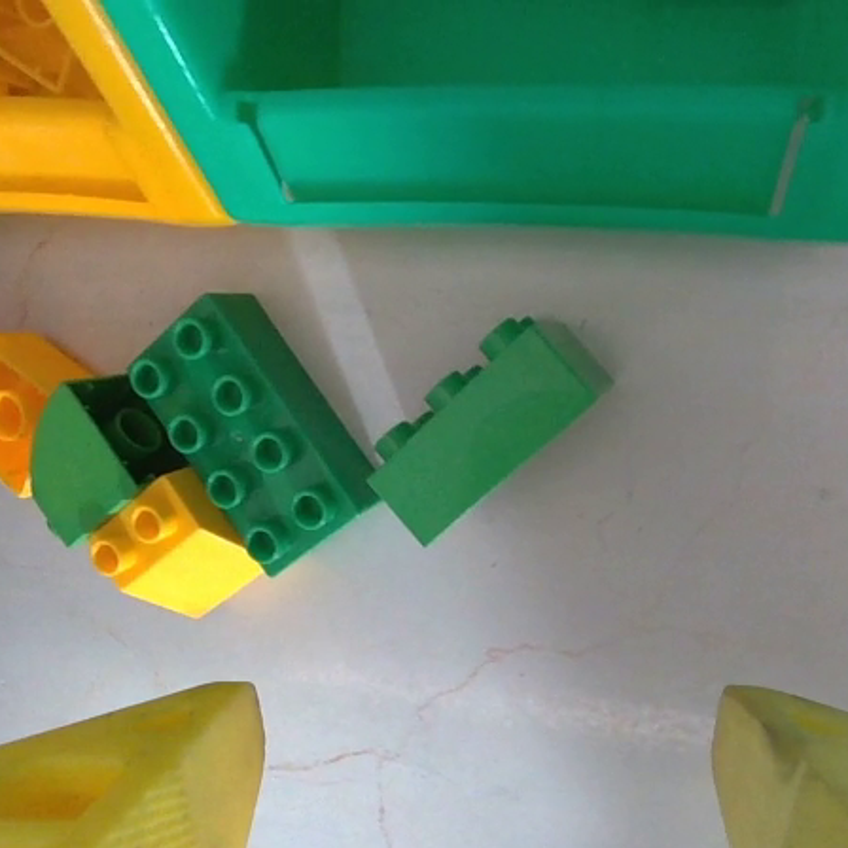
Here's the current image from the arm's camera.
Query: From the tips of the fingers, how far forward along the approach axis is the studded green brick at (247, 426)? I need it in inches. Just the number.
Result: 4
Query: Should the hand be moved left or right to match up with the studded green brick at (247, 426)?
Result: left
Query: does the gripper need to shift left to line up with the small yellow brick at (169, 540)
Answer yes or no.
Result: Yes.
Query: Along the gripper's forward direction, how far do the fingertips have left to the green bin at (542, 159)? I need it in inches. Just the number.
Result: 3
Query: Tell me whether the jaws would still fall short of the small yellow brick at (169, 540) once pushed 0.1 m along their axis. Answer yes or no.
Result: No.
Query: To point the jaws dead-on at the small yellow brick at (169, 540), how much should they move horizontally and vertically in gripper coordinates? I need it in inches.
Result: left 3 and down 1
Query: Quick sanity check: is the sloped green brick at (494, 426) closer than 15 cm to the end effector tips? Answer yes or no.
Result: Yes.
